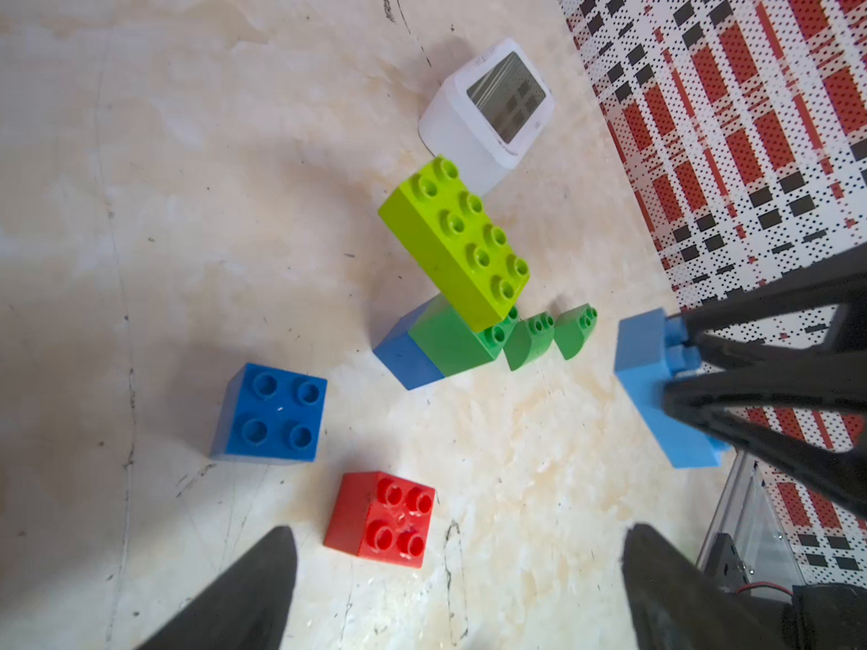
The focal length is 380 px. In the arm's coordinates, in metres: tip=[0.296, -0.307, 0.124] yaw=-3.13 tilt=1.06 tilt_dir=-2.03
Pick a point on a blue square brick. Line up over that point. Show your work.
Blue square brick: at (269, 413)
Going straight down, the gripper lands at: (306, 533)
Gap right in the image ≈ -0.034 m
Gap up in the image ≈ 0.039 m
Image right, in the arm's axes = (cos(yaw), sin(yaw)) = (cos(-3.13), sin(-3.13)) = (-1.000, -0.012)
Image up, in the arm's axes = (-sin(yaw), cos(yaw)) = (0.012, -1.000)
Move = gap right × image right + gap up × image up = -0.034 × (-1.000, -0.012) + 0.039 × (0.012, -1.000) = (0.034, -0.039) m
Goal = tip + move = (0.296, -0.307) + (0.034, -0.039) = (0.330, -0.346) m
Length of the move = √(0.034² + (-0.039)²) = 0.052 m
Lined up already (within 0.02 m)? 0.052 ≥ 0.02, so no
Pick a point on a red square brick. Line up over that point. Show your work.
Red square brick: at (381, 520)
Going straight down, the gripper lands at: (306, 533)
Gap right in the image ≈ 0.018 m
Gap up in the image ≈ 0.005 m
Image right, in the arm's axes = (cos(yaw), sin(yaw)) = (cos(-3.13), sin(-3.13)) = (-1.000, -0.012)
Image up, in the arm's axes = (-sin(yaw), cos(yaw)) = (0.012, -1.000)
Move = gap right × image right + gap up × image up = 0.018 × (-1.000, -0.012) + 0.005 × (0.012, -1.000) = (-0.018, -0.005) m
Goal = tip + move = (0.296, -0.307) + (-0.018, -0.005) = (0.278, -0.312) m
Length of the move = √((-0.018)² + (-0.005)²) = 0.019 m
Lined up already (within 0.02 m)? 0.019 < 0.02, so yes
